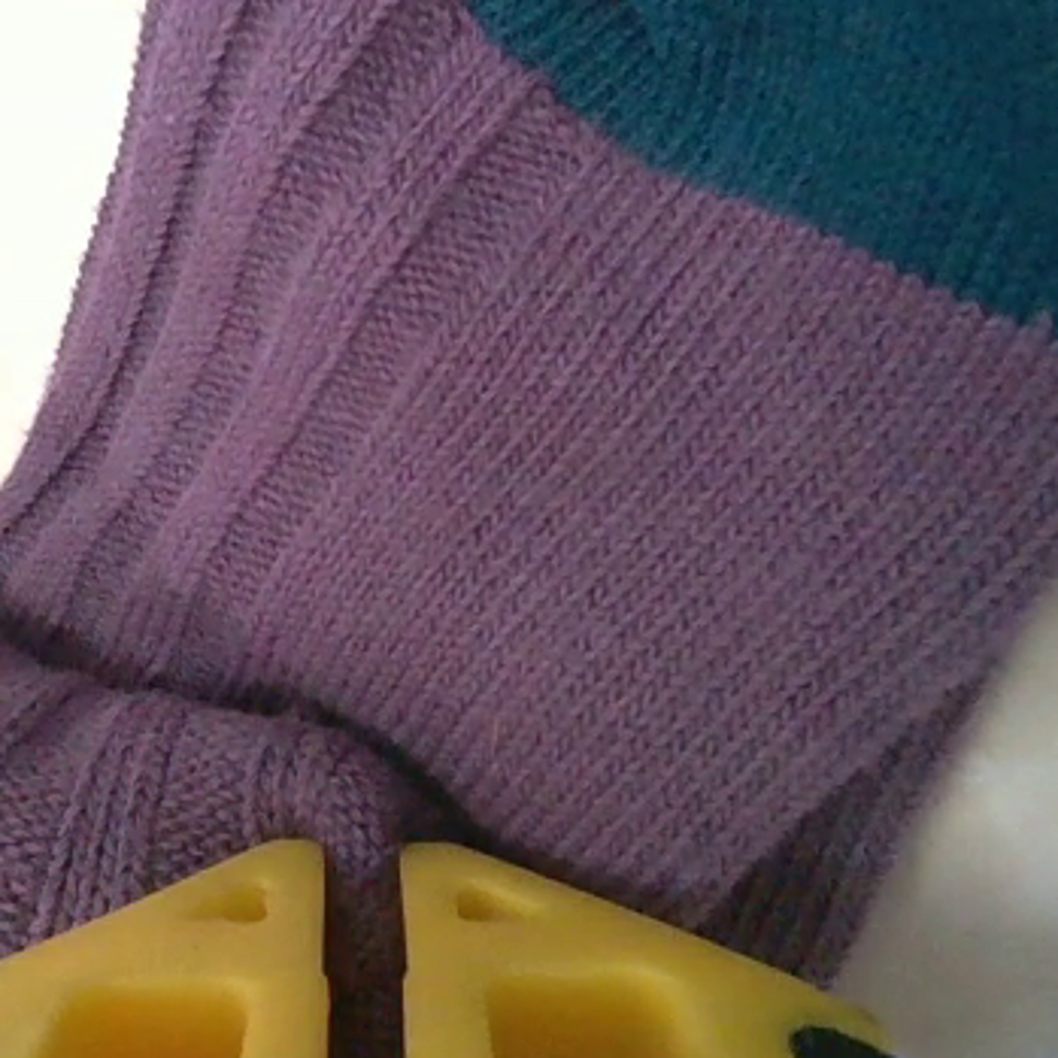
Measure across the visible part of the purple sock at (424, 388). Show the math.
Actual size ≈ 8.0 cm
Endpoints: (119, 163), (935, 767)
Size in pixels = √((935 - 119)² + (767 - 163)²) = 1015 px
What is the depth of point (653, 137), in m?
0.078
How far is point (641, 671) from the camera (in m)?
0.082
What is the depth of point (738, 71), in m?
0.075
